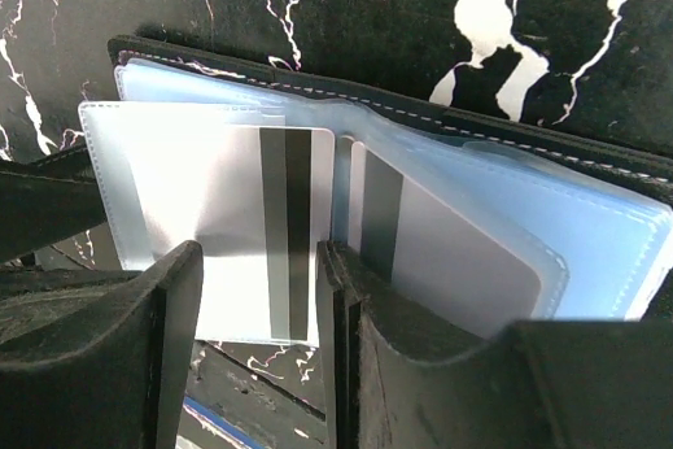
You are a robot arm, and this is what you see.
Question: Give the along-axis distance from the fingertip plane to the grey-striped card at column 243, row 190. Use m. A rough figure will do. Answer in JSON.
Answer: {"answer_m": 0.01}

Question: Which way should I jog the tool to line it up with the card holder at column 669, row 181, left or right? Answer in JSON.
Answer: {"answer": "right"}

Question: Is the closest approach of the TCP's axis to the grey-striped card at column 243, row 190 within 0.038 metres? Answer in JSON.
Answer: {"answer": true}

